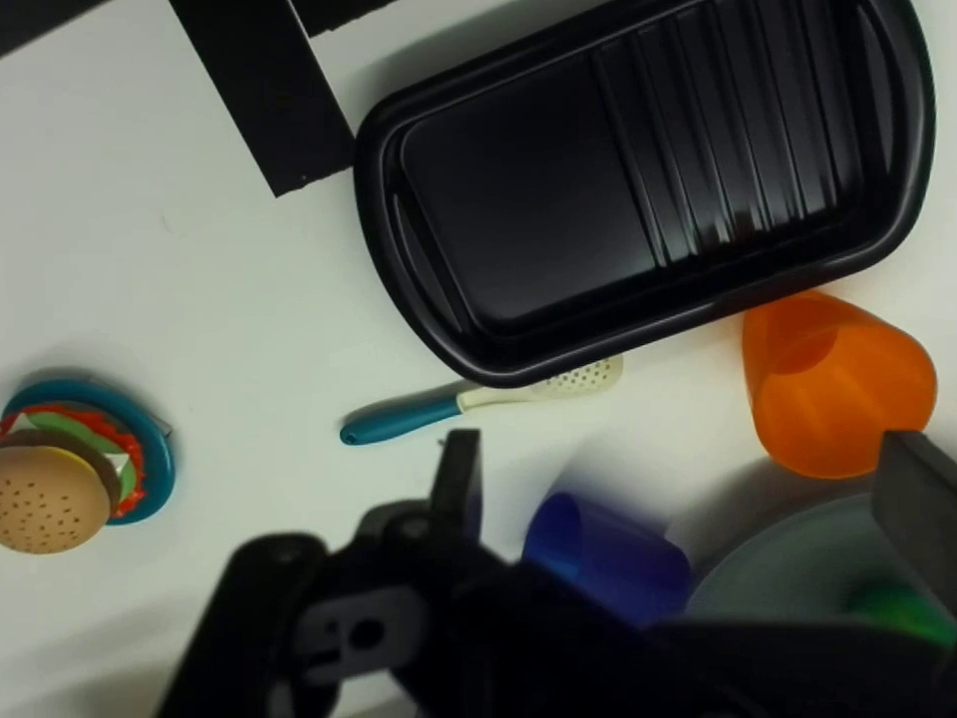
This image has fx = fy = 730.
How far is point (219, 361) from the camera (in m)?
0.40
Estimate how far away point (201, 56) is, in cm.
33.2
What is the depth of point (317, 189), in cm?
35.7
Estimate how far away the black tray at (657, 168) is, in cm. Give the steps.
Actual span ~ 25.4 cm
Opposite edges: (374, 259), (930, 69)
Apparent span = sqrt((930 - 374)**2 + (259 - 69)**2) = 588 px
Depth = focal length * actual span / apparent span = 730 * 25.4 / 588 = 31.5 cm
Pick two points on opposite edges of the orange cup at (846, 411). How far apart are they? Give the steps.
Actual span ~ 8.3 cm
Opposite edges: (825, 296), (859, 475)
Apparent span = sqrt((859 - 825)**2 + (475 - 296)**2) = 182 px
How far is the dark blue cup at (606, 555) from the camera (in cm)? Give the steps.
Actual span ~ 9.8 cm
Opposite edges: (536, 512), (685, 603)
Apparent span = sqrt((685 - 536)**2 + (603 - 512)**2) = 175 px
Depth = focal length * actual span / apparent span = 730 * 9.8 / 175 = 40.9 cm
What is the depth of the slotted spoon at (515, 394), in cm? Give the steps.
Actual span ~ 16.0 cm
Opposite edges: (340, 434), (621, 371)
Apparent span = sqrt((621 - 340)**2 + (434 - 371)**2) = 288 px
Depth = focal length * actual span / apparent span = 730 * 16.0 / 288 = 40.6 cm
